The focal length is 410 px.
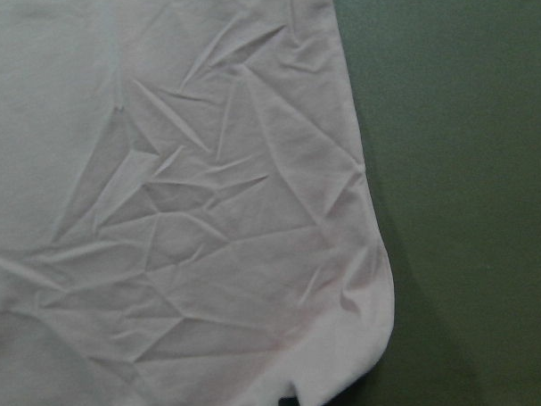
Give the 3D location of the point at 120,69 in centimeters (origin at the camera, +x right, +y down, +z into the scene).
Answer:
(-7.4, -6.6, 20.3)

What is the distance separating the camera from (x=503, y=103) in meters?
0.188

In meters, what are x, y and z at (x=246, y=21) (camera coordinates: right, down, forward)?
(-0.012, -0.089, 0.202)

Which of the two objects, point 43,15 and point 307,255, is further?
point 43,15

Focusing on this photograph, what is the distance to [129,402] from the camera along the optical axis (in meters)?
0.188

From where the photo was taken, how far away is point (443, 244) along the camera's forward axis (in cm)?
18.4

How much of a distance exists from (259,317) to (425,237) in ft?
0.271

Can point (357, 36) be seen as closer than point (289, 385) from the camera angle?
No

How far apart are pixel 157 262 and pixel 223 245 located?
3.2 cm

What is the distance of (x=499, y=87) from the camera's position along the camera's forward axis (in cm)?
18.9

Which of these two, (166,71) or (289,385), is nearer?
(289,385)

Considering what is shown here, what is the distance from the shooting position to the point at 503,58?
190 mm

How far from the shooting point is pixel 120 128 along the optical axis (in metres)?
0.200

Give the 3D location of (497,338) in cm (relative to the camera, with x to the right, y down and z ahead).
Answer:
(9.8, 5.8, 17.9)

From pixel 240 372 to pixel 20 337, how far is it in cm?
10.6

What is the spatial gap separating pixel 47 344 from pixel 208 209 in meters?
0.099

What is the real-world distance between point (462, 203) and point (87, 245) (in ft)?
0.571

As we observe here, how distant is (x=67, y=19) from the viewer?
8.11 inches

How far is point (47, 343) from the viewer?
19.3 centimetres

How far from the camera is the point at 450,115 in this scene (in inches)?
7.46

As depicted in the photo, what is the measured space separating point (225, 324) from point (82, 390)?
7.3 centimetres
